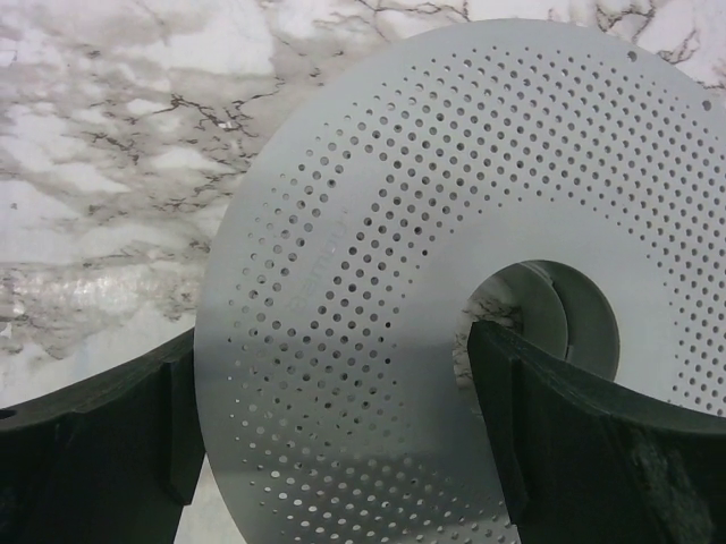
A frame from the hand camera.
Work out how far the surface at (540, 417) is from the camera's viewpoint. Measure in m. Answer: The surface at (540, 417) sits about 0.092 meters away.
From where this photo was taken, how far away is the surface at (678, 374), in m? Answer: 0.134 meters or so.
Of the two, the surface at (444, 152) and the surface at (117, 71), which is closest to the camera? Answer: It's the surface at (444, 152).
What's the as-the-crow-flies distance from the surface at (540, 417) to the surface at (678, 374), in m? Answer: Around 0.073 meters.
If I'm looking through this camera, how far away is the surface at (390, 31), in m? Answer: 0.195 meters or so.
